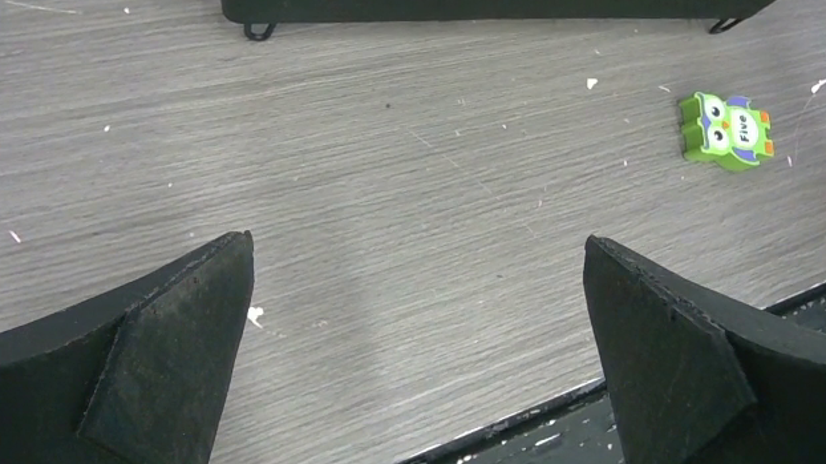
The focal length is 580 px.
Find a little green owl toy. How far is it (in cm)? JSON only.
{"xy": [725, 129], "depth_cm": 42.0}
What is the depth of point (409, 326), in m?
0.331
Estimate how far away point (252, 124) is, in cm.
33.4
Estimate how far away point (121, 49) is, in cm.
32.2
